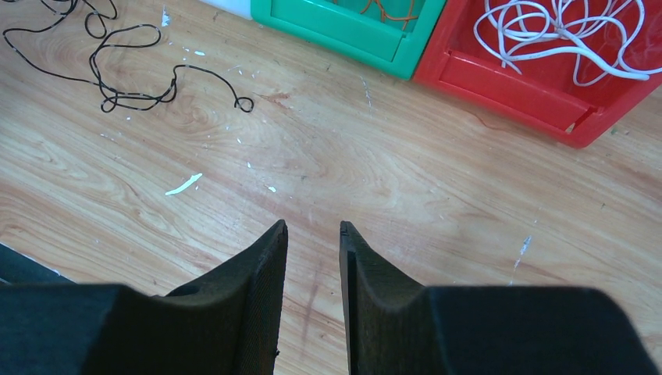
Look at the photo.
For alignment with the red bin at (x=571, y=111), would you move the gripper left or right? right
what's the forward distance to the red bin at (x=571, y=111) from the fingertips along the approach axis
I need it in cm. 8.5 cm
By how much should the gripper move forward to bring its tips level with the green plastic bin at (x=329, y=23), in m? 0.142 m
